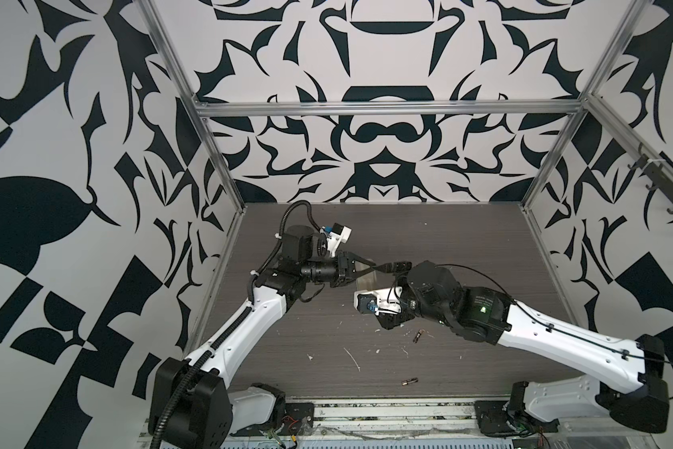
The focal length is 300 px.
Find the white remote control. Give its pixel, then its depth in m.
(369, 282), 0.710 m
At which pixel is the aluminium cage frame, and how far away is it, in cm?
(578, 106), 93.5 cm
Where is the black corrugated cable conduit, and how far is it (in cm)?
(166, 417), 36.2 cm
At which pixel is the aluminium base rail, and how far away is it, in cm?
(357, 417), 76.6 cm
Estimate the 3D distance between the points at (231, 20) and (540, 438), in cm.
128.5
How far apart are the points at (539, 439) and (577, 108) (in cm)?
93.4
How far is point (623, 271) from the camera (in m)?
0.804
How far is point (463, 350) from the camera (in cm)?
86.4
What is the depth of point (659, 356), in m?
0.419
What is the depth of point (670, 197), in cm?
65.5
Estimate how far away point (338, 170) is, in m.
1.147
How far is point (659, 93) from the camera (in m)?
0.711
